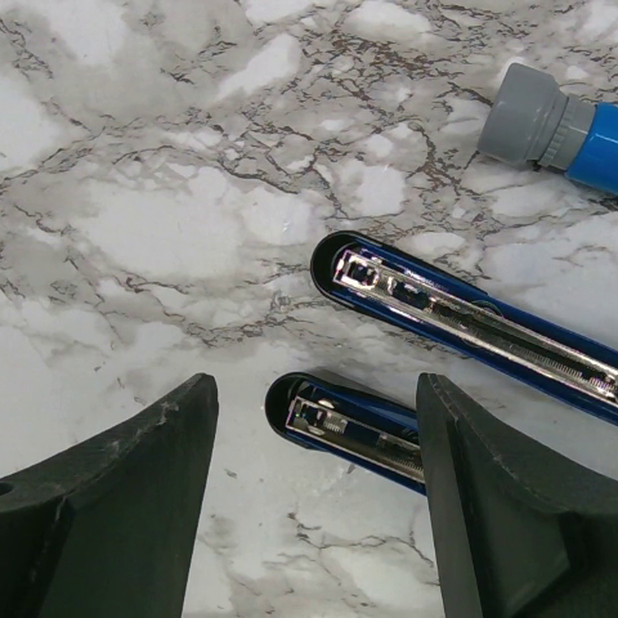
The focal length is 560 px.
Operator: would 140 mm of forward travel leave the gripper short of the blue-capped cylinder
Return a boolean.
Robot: false
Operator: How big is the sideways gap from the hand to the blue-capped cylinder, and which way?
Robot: Approximately 99 mm to the right.
